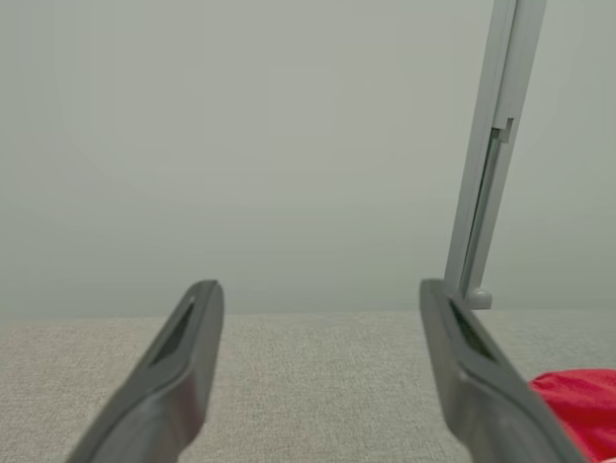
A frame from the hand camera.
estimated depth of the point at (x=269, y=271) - 71.5 centimetres
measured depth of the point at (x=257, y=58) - 61.6 centimetres
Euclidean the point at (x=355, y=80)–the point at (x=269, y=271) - 28.5 centimetres
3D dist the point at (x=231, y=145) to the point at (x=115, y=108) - 14.3 centimetres
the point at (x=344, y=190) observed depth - 68.7 centimetres
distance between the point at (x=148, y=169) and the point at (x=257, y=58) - 19.6 centimetres
